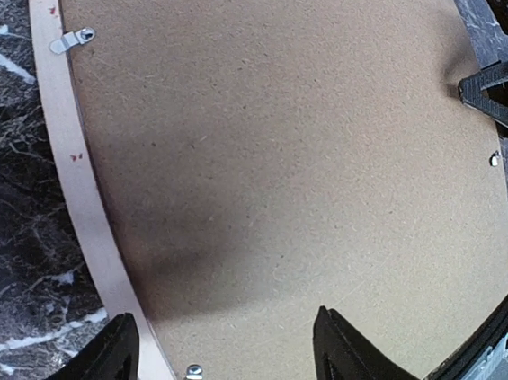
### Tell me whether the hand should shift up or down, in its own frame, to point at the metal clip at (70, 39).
Shift up.

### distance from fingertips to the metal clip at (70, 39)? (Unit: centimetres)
I estimate 14.1 centimetres.

